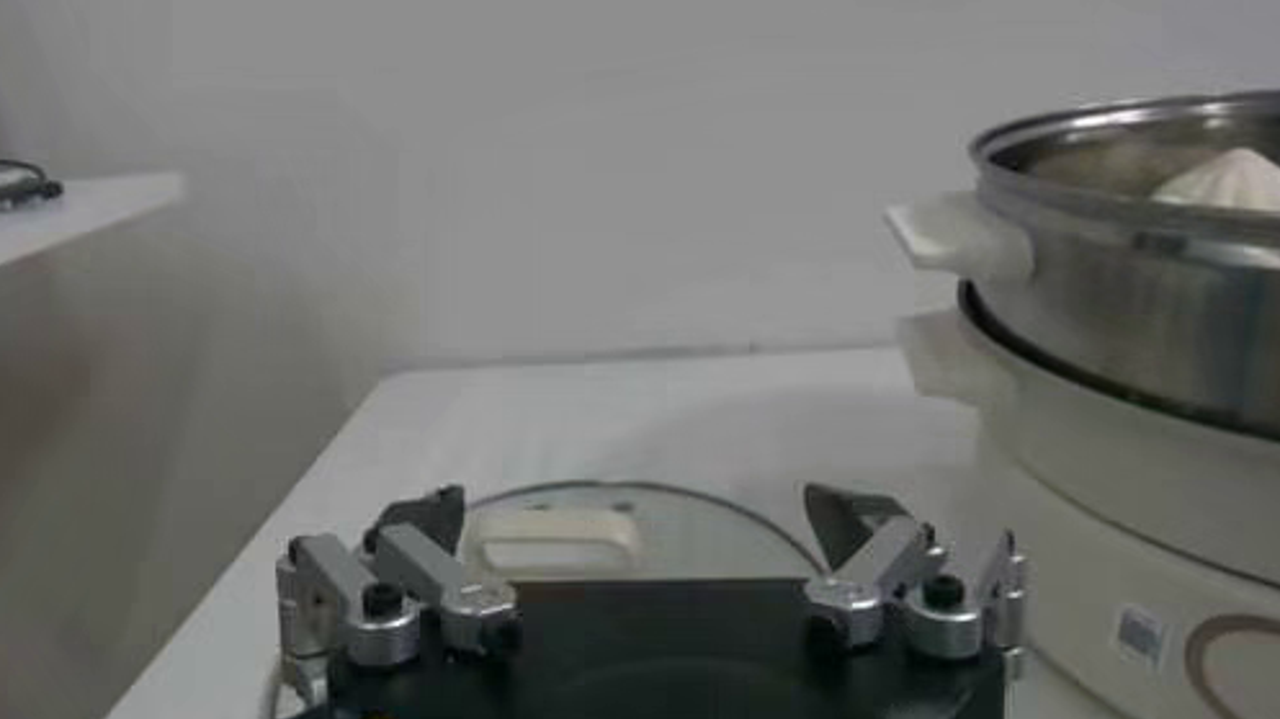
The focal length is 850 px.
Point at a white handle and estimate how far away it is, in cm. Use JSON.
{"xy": [959, 238], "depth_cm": 34.8}
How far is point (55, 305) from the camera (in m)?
0.819
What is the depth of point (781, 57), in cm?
67.0
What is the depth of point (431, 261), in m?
0.759
